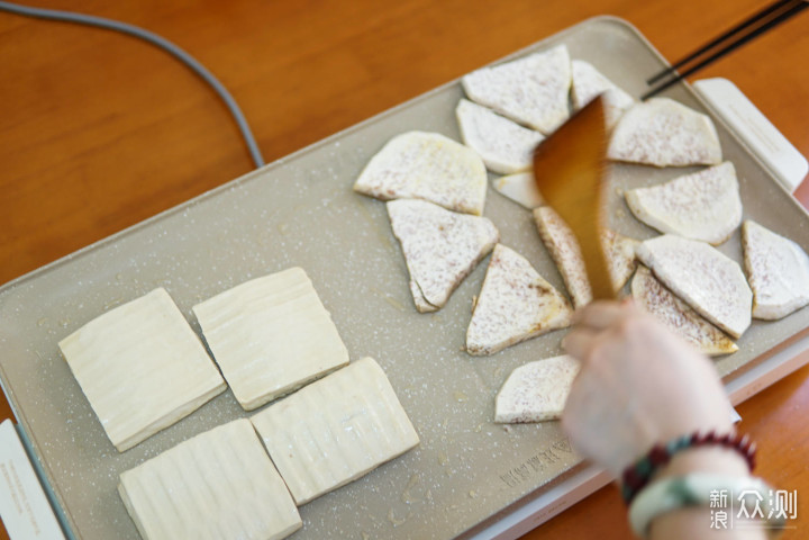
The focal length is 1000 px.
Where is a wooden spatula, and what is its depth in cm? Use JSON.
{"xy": [579, 185], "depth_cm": 63.5}
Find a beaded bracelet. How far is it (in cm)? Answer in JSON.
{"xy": [674, 447], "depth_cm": 46.6}
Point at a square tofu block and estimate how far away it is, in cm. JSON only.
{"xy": [141, 368], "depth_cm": 68.9}
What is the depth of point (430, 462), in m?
0.687
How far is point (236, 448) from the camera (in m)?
0.665
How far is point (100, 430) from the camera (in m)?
0.683
